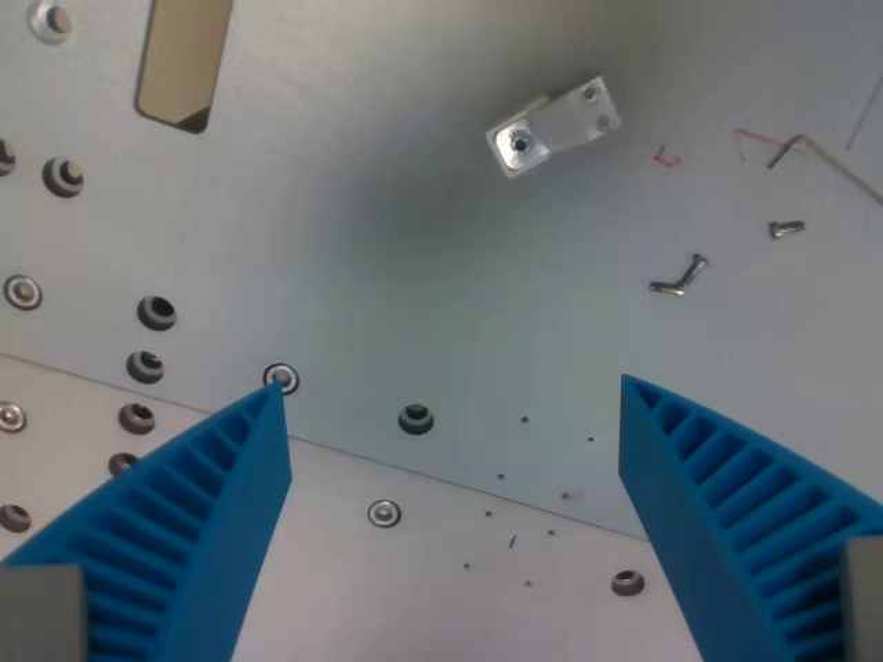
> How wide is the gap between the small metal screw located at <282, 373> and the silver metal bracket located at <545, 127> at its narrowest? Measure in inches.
About 5.6 in.
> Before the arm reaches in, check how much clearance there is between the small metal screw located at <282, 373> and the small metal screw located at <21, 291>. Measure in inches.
About 4.2 in.
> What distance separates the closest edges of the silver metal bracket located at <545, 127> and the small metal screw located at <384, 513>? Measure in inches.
About 7.2 in.
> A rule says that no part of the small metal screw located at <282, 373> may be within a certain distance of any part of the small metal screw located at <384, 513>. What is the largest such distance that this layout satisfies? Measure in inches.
About 3.0 in.
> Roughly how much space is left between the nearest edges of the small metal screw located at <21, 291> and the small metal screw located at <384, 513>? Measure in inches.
About 7.4 in.
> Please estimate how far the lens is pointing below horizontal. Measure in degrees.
About 67°.
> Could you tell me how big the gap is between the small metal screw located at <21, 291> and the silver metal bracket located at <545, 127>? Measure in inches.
About 8.6 in.
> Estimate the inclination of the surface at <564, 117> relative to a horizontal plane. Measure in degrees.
About 22°.
